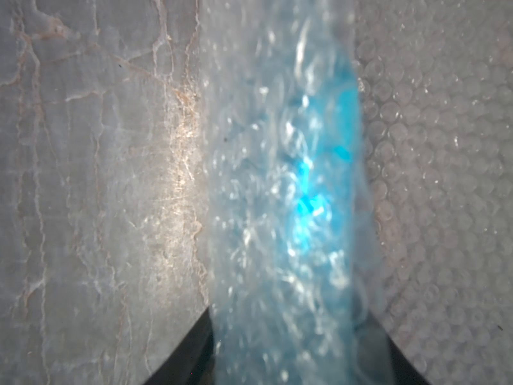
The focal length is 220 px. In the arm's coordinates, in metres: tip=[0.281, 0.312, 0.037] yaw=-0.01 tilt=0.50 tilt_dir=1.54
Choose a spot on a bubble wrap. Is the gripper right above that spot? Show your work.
Bubble wrap: pixel (473, 72)
Spot straight below the gripper: (282, 288)
Error right in the picture ≈ 0.105 m
Error up in the picture ≈ 0.112 m
Picture right, in the arm's axes = (cos(yaw), sin(yaw)) = (cos(-0.01), sin(-0.01)) = (1.000, -0.010)
Picture up, in the arm's axes = (-sin(yaw), cos(yaw)) = (0.010, 1.000)
Move = error right · picture right + error up · picture up = 0.105 · (1.000, -0.010) + 0.112 · (0.010, 1.000) = (0.106, 0.111) m
New position = tip + move = (0.281, 0.312) + (0.106, 0.111) = (0.387, 0.423) m
Distance to move = √(0.106² + 0.111²) = 0.153 m
Lined up (within 0.02 m)? 0.153 ≥ 0.02, so no
